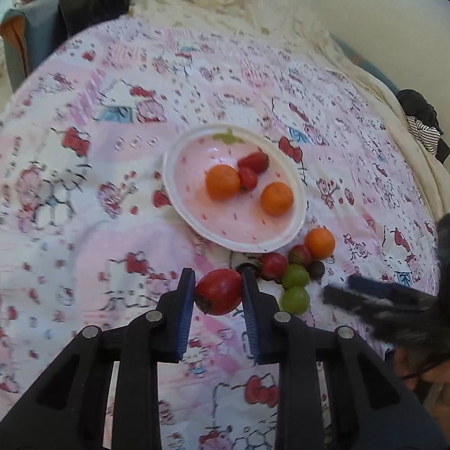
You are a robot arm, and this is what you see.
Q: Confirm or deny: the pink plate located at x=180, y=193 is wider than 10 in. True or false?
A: false
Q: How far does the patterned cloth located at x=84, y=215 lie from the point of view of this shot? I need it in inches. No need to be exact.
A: 8 in
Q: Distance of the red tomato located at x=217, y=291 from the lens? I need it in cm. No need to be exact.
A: 11 cm
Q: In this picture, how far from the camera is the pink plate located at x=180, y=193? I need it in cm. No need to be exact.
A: 24 cm
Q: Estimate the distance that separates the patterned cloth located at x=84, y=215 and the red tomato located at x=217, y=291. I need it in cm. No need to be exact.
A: 17 cm
